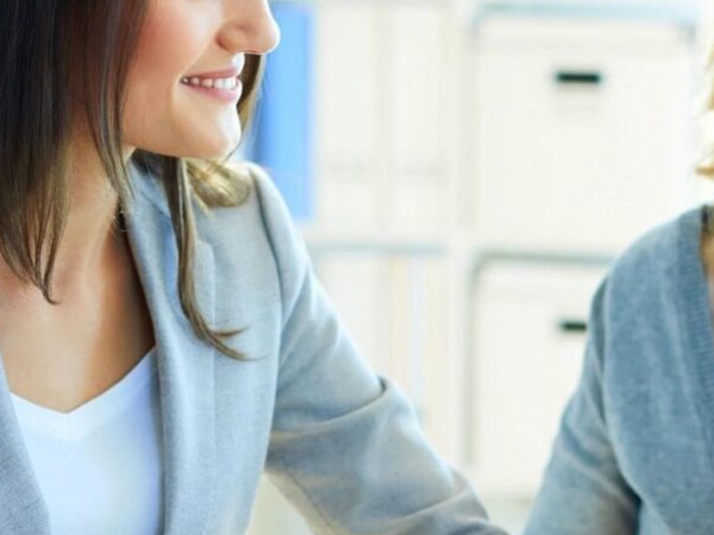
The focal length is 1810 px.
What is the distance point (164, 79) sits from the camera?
1.48 meters

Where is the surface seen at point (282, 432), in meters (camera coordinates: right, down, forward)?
(-0.07, 0.15, 1.68)

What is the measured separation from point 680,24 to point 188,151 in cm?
178

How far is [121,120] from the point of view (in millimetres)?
1491

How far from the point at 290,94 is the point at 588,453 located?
5.05 ft

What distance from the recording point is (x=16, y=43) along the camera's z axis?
145cm

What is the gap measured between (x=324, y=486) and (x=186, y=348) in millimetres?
219

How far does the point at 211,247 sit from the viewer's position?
1632 millimetres

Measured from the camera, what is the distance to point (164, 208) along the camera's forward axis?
5.37 feet

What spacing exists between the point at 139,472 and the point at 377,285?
1820mm

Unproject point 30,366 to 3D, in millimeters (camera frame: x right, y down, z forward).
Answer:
(-271, 82, 1491)

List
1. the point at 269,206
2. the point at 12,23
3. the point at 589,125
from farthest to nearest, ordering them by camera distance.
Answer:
the point at 589,125, the point at 269,206, the point at 12,23

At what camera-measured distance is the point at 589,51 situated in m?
3.12

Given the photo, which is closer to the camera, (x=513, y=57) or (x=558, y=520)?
(x=558, y=520)

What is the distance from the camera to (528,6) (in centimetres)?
330

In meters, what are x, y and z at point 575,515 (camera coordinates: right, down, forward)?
(0.22, 0.25, 1.82)

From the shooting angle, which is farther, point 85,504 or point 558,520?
point 558,520

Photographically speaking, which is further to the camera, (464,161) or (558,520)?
(464,161)

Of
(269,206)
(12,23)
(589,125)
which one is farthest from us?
(589,125)

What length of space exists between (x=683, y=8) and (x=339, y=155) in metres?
0.66

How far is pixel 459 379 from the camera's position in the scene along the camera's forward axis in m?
3.27

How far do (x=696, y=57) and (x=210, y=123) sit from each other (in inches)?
68.4

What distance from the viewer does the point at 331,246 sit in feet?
10.9
